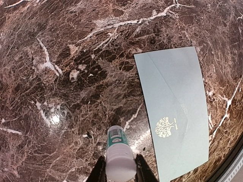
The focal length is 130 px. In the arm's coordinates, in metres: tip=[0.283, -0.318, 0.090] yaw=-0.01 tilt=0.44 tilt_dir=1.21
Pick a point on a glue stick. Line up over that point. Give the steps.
Glue stick: at (120, 153)
Where the gripper would land: (121, 160)
Gap right in the image ≈ -0.001 m
Gap up in the image ≈ 0.009 m
Image right, in the arm's axes = (cos(yaw), sin(yaw)) = (cos(-0.01), sin(-0.01)) = (1.000, -0.010)
Image up, in the arm's axes = (-sin(yaw), cos(yaw)) = (0.010, 1.000)
Move = gap right × image right + gap up × image up = -0.001 × (1.000, -0.010) + 0.009 × (0.010, 1.000) = (-0.001, 0.009) m
Goal = tip + move = (0.283, -0.318) + (-0.001, 0.009) = (0.282, -0.309) m
Length of the move = √((-0.001)² + 0.009²) = 0.009 m
Lined up already (within 0.02 m)? 0.009 < 0.02, so yes
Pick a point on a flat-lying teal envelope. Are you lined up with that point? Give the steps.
Flat-lying teal envelope: at (172, 106)
Where the gripper would land: (121, 160)
Gap right in the image ≈ 0.090 m
Gap up in the image ≈ 0.031 m
Image right, in the arm's axes = (cos(yaw), sin(yaw)) = (cos(-0.01), sin(-0.01)) = (1.000, -0.010)
Image up, in the arm's axes = (-sin(yaw), cos(yaw)) = (0.010, 1.000)
Move = gap right × image right + gap up × image up = 0.090 × (1.000, -0.010) + 0.031 × (0.010, 1.000) = (0.090, 0.030) m
Goal = tip + move = (0.283, -0.318) + (0.090, 0.030) = (0.373, -0.288) m
Length of the move = √(0.090² + 0.030²) = 0.095 m
Lined up (within 0.02 m)? 0.095 ≥ 0.02, so no
